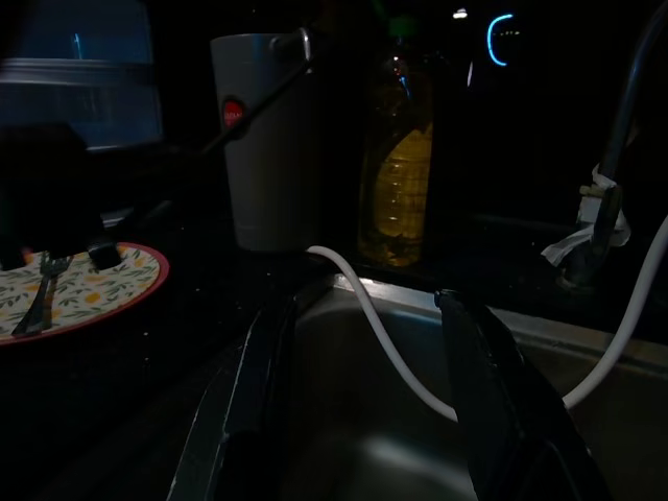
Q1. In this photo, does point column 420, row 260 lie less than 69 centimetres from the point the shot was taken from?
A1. Yes

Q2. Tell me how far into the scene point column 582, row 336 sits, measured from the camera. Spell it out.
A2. Thirty-nine centimetres

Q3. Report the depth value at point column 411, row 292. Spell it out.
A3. Forty-six centimetres

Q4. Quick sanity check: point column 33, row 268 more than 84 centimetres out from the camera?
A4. No

